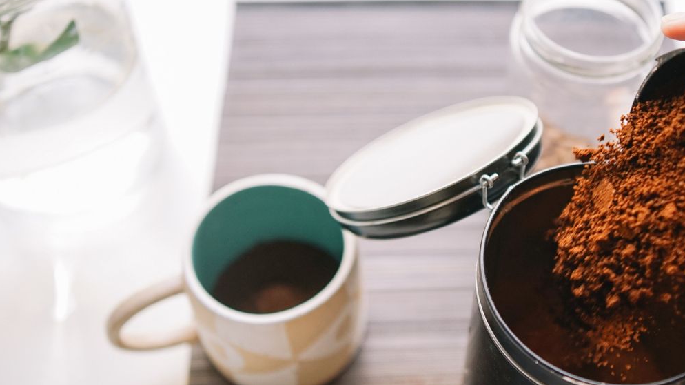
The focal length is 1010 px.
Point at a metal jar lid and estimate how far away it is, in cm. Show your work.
Location: (435, 167)
Opposite edges: (333, 213), (538, 120)
Span in pixels = sqrt((538 - 333)**2 + (213 - 120)**2) = 225 px
Physical span ~ 10.1 cm
Depth = focal length * physical span / span in pixels = 1010 * 10.1 / 225 = 45.3 cm
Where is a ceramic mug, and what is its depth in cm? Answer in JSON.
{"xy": [271, 335], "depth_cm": 45.9}
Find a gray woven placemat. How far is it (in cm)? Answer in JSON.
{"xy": [406, 279], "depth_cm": 56.4}
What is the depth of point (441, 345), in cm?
54.2
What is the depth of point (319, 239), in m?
0.527
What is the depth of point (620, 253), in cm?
39.0
